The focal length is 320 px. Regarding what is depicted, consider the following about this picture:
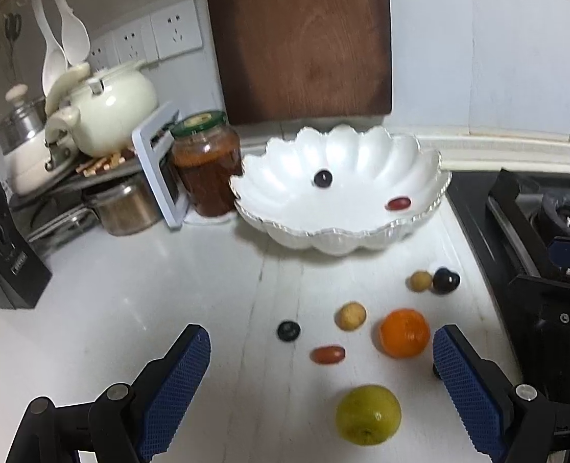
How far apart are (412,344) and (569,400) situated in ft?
0.554

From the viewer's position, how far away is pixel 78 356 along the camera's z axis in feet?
1.016

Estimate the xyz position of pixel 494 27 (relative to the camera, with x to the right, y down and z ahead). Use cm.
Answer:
(32.6, -34.2, 34.7)

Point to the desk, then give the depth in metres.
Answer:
(121,330), 0.334 metres

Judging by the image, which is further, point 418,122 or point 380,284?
point 418,122

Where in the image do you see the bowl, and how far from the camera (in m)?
(274,171), 0.478 m

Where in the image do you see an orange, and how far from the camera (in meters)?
(404,332), 0.239 meters

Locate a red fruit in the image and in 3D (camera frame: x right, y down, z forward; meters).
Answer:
[328, 354], at (0.036, 0.107, 0.258)

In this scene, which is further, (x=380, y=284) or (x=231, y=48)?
(x=231, y=48)

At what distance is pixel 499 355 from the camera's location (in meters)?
0.223

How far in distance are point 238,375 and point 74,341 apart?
24.3cm

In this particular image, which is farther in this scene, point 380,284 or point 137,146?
point 137,146

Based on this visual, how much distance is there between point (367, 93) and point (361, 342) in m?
0.361

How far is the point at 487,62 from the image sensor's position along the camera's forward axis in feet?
1.276

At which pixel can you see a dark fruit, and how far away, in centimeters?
(445, 281), 28.4 centimeters

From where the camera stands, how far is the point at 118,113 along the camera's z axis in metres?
0.391

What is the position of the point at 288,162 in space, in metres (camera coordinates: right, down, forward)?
(0.005, -0.110, 0.491)

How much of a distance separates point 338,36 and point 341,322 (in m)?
0.387

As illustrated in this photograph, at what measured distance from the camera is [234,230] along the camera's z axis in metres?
0.444

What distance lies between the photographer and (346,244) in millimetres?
311

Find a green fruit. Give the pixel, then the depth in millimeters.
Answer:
(367, 414), 182 millimeters

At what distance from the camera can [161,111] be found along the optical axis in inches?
16.65

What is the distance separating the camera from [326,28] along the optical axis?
1.269ft
